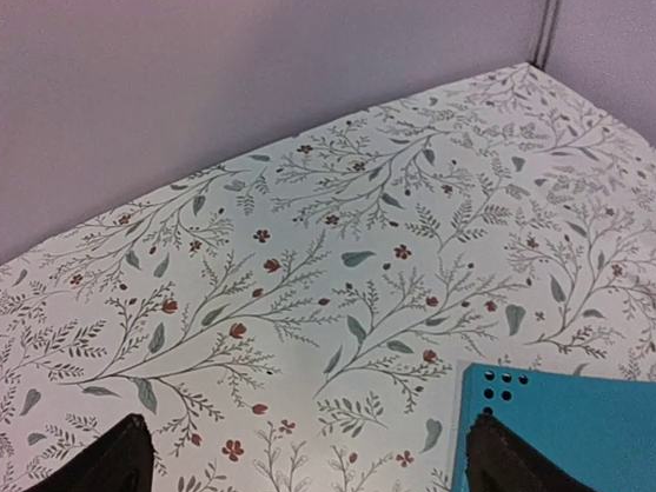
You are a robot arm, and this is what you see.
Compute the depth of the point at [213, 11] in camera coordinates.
Around 14.0 in
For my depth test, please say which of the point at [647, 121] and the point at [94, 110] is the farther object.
The point at [647, 121]
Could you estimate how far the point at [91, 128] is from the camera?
Around 14.5 in
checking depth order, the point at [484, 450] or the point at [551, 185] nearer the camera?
The point at [484, 450]
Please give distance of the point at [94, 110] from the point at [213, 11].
Around 6.4 in
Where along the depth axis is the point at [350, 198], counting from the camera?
Around 17.1 in
